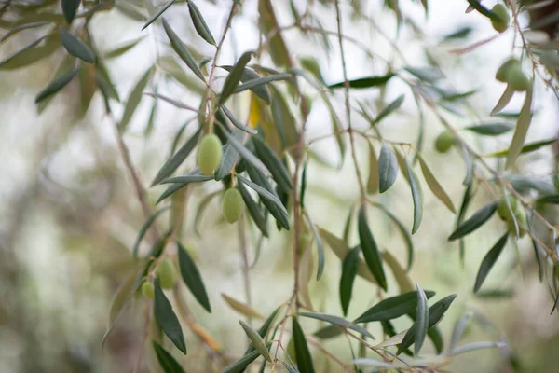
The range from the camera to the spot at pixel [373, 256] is 0.473 meters.
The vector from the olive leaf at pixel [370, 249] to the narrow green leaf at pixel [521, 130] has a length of 0.124 meters.
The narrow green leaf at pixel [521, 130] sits 0.410 meters from the camera.
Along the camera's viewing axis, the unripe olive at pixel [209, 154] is 0.350 meters out.
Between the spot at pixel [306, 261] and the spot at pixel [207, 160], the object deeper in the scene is the spot at pixel [306, 261].
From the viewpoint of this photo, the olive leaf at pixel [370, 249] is 0.476 meters away.
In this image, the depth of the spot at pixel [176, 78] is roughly 0.598 meters.
